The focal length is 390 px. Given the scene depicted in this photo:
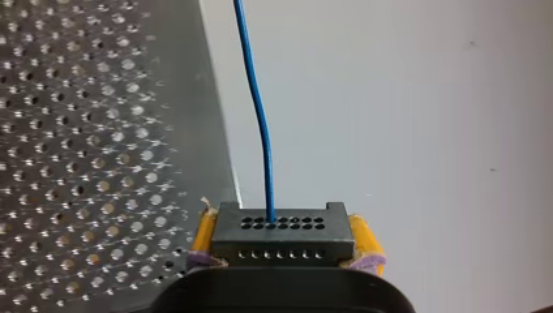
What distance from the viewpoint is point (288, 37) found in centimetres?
38.5

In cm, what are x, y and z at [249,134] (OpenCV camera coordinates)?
(-2.7, -3.1, 37.4)

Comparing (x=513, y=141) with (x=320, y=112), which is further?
(x=513, y=141)

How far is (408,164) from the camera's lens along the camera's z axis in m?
0.419

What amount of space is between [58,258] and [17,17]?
0.661 feet

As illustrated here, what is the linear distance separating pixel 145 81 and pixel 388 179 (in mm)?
257

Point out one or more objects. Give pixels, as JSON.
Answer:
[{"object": "cable", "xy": [261, 118]}, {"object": "black connector", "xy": [282, 228]}]

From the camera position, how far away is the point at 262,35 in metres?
0.378

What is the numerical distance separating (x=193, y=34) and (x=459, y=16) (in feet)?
0.946

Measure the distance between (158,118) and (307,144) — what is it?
143mm

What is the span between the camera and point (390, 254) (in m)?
0.416

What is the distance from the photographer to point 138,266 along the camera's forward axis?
345mm

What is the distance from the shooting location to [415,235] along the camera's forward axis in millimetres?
422

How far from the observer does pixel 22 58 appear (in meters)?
0.322

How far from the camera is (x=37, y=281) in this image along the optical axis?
0.326m

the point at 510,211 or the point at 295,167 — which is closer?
the point at 295,167

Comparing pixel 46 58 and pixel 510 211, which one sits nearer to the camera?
pixel 46 58

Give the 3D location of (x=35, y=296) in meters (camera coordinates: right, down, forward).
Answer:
(-0.201, 0.107, 0.326)
